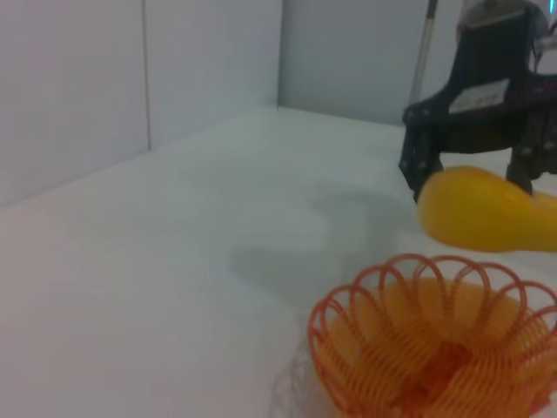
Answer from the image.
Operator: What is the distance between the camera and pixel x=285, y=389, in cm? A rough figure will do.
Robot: 30
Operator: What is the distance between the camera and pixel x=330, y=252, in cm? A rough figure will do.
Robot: 46
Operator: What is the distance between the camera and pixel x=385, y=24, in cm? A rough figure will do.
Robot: 85
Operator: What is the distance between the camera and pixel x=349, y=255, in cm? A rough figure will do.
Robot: 45
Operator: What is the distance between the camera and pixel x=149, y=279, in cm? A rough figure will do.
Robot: 40
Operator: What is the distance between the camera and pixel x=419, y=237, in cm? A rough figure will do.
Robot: 49
